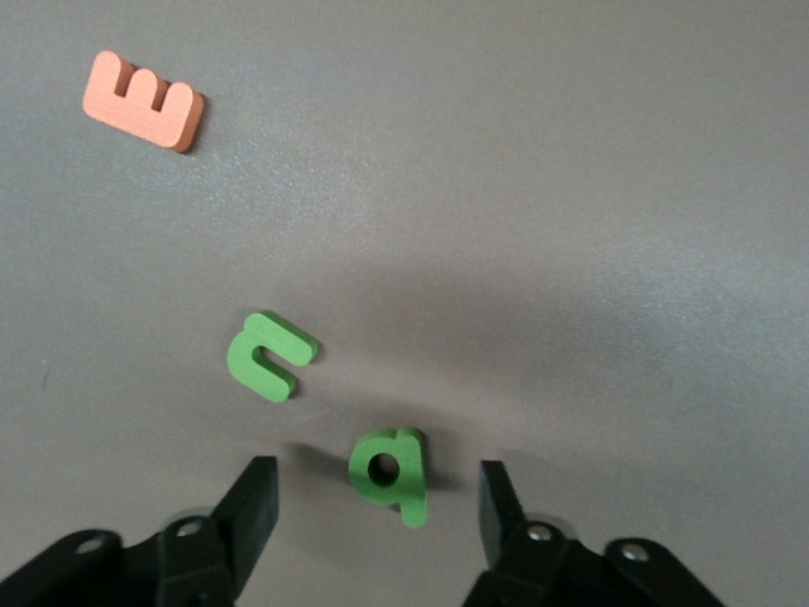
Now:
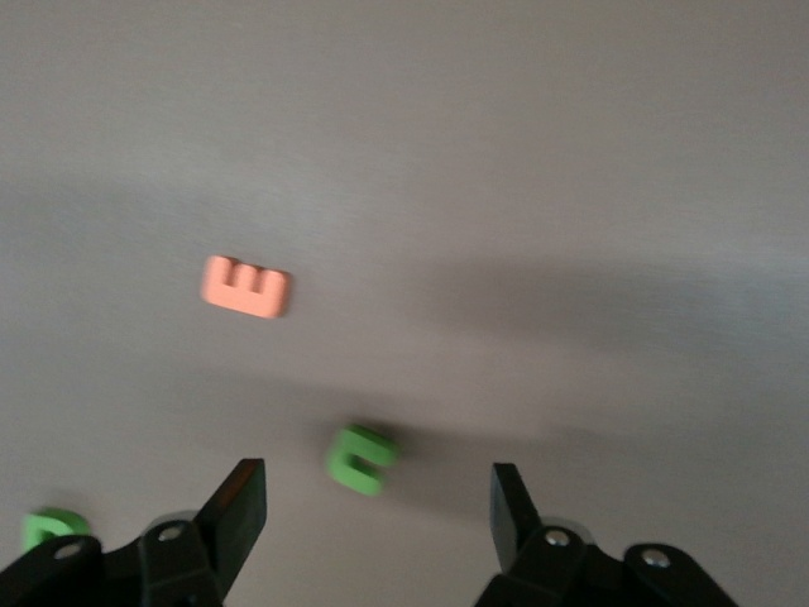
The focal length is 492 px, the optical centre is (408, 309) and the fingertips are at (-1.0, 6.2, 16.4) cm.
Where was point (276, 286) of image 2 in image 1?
[185, 107]
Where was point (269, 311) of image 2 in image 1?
[174, 141]
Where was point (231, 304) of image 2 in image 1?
[123, 123]
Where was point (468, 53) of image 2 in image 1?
out of view
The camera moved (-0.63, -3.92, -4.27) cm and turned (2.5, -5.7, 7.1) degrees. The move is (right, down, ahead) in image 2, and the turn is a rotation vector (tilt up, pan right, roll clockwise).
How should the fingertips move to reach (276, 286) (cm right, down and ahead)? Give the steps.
Match in image 1: (185, 107)
Lens distortion: small
Without the rotation = (185, 107) rotated by (-2.5, 5.7, -7.1) degrees = (224, 164)
Shift in y = 164 − 286 = -122 px
Pixels from centre = 164 − 309 = -145 px
Depth = (focal length × move down − pixels from centre × move ahead) / shift = (492 × (-3.92) − (-145) × (-4.27)) / (-122) = (-1928.64 − 619.15) / (-122) = -2547.79 / (-122) = 20.9 cm
Right of the camera = (x − centre x) × depth / focal length = (276 − 408) × 20.9 / 492 = -5.6 cm
Down from the camera = (y − centre y) × depth / focal length = (286 − 309) × 20.9 / 492 = -1.0 cm
From the fingertips = (right, down, depth) − fingertips = (-5.6, -1.0, 20.9) − (-1.0, 6.2, 16.4) = (-4.6, -7.2, 4.5) cm
Is that point where the fingertips would close? no
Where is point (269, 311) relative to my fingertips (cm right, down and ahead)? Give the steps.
Match in image 1: (174, 141)
Lens distortion: small
Without the rotation = (174, 141) rotated by (-2.5, 5.7, -7.1) degrees = (217, 197)
Shift in y = 197 − 311 = -114 px
Pixels from centre = 197 − 309 = -112 px
Depth = (focal length × move down − pixels from centre × move ahead) / shift = (492 × (-3.92) − (-112) × (-4.27)) / (-114) = (-1928.64 − 478.24) / (-114) = -2406.88 / (-114) = 21.1 cm
Right of the camera = (x − centre x) × depth / focal length = (269 − 408) × 21.1 / 492 = -6.0 cm
Down from the camera = (y − centre y) × depth / focal length = (311 − 309) × 21.1 / 492 = 0.1 cm
From the fingertips = (right, down, depth) − fingertips = (-6.0, 0.1, 21.1) − (-1.0, 6.2, 16.4) = (-5.0, -6.1, 4.7) cm
Is that point where the fingertips would close? no
